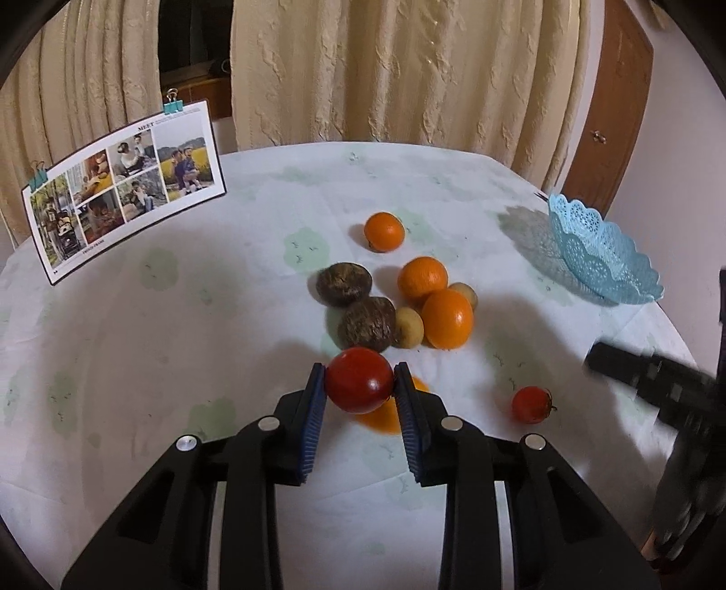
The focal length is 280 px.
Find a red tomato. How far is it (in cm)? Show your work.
Position in the image: (359, 377)
Edge pixels: (335, 357), (382, 404)
Size in pixels = √((382 − 335)² + (404 − 357)²) = 66 px
Actual size ≈ 2.7 cm
Distance = focal length × actual size / size in pixels = 280 × 2.7 / 66 = 11.5 cm
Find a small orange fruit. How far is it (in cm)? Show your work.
Position in the image: (447, 314)
Edge pixels: (442, 289), (453, 348)
Size in pixels = √((453 − 442)² + (348 − 289)²) = 60 px
Actual size ≈ 4.1 cm
Distance = focal length × actual size / size in pixels = 280 × 4.1 / 60 = 19.1 cm
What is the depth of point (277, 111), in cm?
53.5
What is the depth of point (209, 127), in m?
0.275
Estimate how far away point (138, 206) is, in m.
0.254
